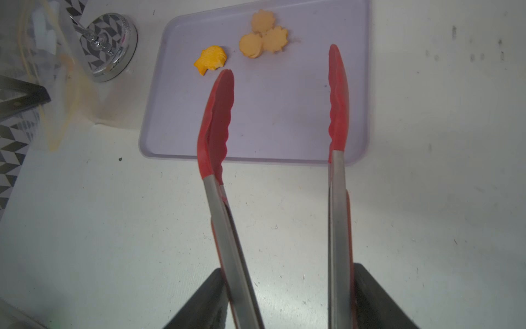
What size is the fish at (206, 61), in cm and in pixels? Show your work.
Actual size: about 5.6 cm
Endpoints: (196, 67), (224, 52)
Size in the image = sqrt((224 - 196)^2 + (67 - 52)^2) = 32 px
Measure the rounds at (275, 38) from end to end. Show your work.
Actual size: about 4.1 cm
Endpoints: (275, 26), (275, 52)
Size in the image = 52 - 26 = 26 px
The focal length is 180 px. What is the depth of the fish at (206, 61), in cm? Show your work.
Depth = focal length * actual size / size in the image = 180 * 5.6 / 32 = 31.5 cm
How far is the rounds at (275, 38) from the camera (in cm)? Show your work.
Depth = focal length * actual size / size in the image = 180 * 4.1 / 26 = 28.4 cm
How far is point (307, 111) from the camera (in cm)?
26.8
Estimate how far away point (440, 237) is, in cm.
20.4
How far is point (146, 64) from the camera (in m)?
0.362
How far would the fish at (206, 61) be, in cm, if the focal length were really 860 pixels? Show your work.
Depth = focal length * actual size / size in the image = 860 * 5.6 / 32 = 150.5 cm
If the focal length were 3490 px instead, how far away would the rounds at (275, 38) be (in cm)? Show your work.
Depth = focal length * actual size / size in the image = 3490 * 4.1 / 26 = 550.3 cm
